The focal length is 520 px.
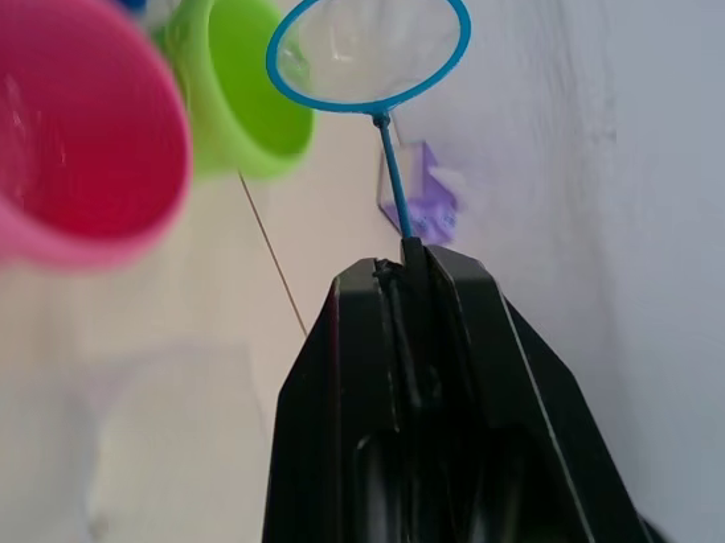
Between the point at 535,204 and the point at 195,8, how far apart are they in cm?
60.6

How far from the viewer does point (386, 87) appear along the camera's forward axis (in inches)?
7.02

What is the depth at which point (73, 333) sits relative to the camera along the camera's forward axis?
265mm

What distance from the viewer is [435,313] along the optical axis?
74 mm

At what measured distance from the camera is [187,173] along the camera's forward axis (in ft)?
0.75

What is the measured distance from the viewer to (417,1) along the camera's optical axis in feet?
0.61

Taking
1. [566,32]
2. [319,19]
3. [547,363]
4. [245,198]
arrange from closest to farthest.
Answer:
[547,363] → [319,19] → [245,198] → [566,32]

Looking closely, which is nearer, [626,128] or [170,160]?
[170,160]

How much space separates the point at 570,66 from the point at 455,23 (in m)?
0.55

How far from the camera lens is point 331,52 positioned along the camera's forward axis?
0.19m

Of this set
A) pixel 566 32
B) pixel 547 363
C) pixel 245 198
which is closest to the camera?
pixel 547 363

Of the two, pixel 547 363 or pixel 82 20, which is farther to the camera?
pixel 82 20

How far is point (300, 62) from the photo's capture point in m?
0.19

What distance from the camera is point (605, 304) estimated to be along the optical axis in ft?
2.57

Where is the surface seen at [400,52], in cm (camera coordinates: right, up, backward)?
(1.3, 7.8, -18.1)

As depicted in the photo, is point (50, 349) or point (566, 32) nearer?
point (50, 349)

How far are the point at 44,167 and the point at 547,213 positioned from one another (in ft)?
2.19

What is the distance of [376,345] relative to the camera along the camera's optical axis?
65 mm

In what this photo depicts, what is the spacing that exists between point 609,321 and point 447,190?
1.078ft

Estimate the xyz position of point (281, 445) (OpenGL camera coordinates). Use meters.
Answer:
(-0.009, -0.020, -0.060)

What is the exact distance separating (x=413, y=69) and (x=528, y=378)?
14.3cm

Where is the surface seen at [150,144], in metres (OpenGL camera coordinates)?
(-0.097, 0.058, -0.234)

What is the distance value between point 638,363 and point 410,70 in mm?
780
